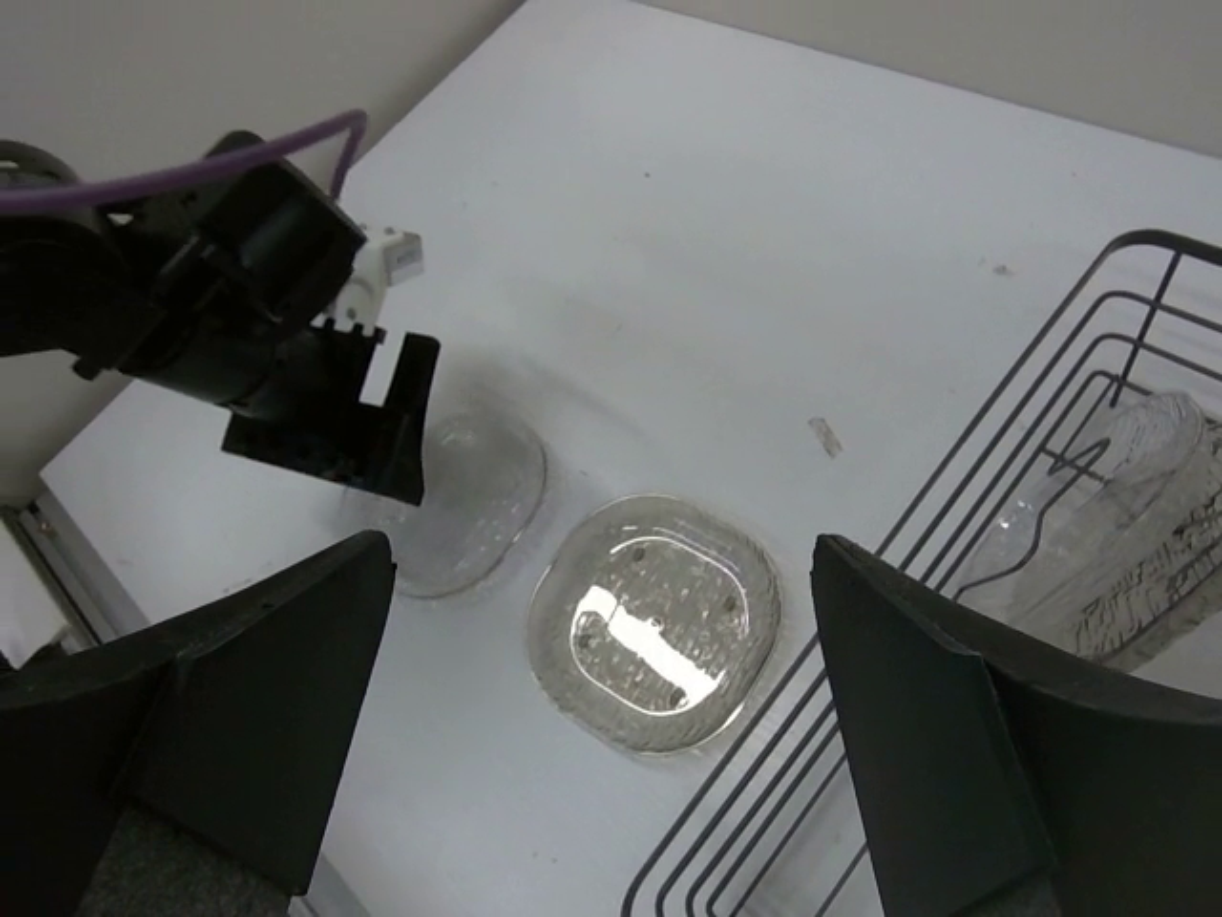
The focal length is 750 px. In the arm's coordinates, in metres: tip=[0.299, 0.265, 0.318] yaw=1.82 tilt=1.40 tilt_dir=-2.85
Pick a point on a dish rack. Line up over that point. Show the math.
Dish rack: at (766, 841)
Going straight down, the gripper lands at: (765, 759)
Gap right in the picture ≈ -0.004 m
Gap up in the picture ≈ -0.039 m
Picture right, in the arm's axes = (cos(yaw), sin(yaw)) = (cos(1.82), sin(1.82)) = (-0.247, 0.969)
Picture up, in the arm's axes = (-sin(yaw), cos(yaw)) = (-0.969, -0.247)
Move = gap right * picture right + gap up * picture up = -0.004 * (-0.247, 0.969) + (-0.039) * (-0.969, -0.247) = (0.039, 0.006) m
Goal = tip + move = (0.299, 0.265) + (0.039, 0.006) = (0.338, 0.271) m
Length of the move = sqrt(0.039^2 + 0.006^2) = 0.039 m
Lined up to begin with (within 0.02 m)? 0.039 >= 0.02, so no
